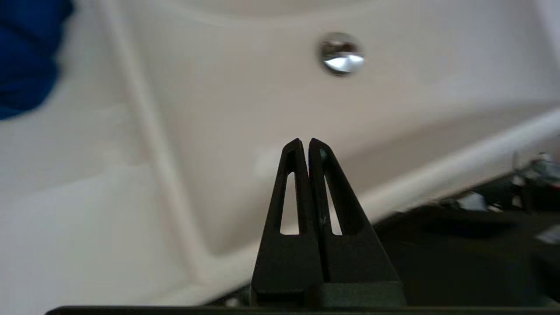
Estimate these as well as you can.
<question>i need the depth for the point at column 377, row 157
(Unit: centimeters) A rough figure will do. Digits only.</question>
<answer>42</answer>
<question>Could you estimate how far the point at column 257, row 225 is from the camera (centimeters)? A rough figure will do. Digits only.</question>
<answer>35</answer>
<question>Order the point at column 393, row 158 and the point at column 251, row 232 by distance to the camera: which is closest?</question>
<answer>point at column 251, row 232</answer>
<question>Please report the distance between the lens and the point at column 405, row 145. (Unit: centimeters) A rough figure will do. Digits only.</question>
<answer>44</answer>
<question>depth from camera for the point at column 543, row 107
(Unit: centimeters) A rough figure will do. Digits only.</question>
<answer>45</answer>
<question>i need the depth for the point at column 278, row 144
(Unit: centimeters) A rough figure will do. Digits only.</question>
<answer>40</answer>
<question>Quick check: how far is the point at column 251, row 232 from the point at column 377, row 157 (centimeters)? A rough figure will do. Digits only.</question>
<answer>21</answer>
